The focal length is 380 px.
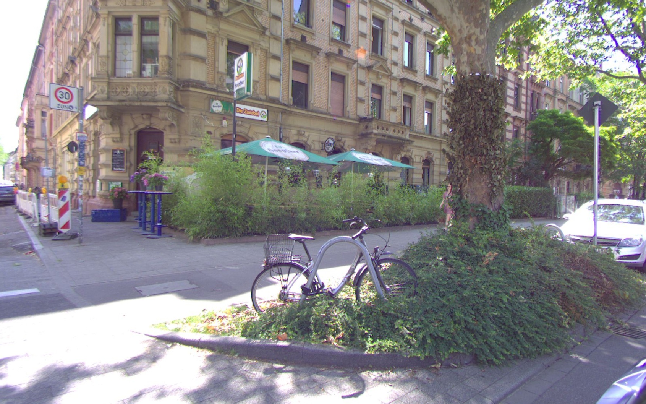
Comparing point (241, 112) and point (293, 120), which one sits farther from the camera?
point (293, 120)

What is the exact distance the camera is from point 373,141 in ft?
66.2

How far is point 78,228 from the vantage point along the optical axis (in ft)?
40.0

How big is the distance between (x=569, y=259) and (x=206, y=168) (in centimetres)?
815

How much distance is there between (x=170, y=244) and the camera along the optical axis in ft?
29.4

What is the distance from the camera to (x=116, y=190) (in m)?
14.2

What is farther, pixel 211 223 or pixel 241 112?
pixel 241 112

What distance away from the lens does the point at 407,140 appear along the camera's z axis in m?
21.7

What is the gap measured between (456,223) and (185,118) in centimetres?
1205

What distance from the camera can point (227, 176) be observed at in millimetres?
9783

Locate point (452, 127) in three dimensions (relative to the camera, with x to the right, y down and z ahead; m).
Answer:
(2.07, -1.15, 6.05)

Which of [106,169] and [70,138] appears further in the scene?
[70,138]

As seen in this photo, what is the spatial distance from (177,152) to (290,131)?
547 cm

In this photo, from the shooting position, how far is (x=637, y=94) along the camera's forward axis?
20.0 metres

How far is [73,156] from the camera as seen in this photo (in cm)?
2301

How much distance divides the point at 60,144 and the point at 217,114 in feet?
61.6

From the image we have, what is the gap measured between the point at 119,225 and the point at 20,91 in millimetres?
5409

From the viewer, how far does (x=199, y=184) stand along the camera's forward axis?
10.4 metres

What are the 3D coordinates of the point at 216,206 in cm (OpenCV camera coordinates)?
(-266, 10, 946)

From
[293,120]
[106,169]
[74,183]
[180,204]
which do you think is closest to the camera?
[180,204]

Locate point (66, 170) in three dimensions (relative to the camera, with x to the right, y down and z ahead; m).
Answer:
(-15.76, -1.87, 23.19)

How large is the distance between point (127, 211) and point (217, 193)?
7106 millimetres

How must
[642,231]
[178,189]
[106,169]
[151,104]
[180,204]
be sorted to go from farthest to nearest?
[106,169] → [151,104] → [178,189] → [180,204] → [642,231]
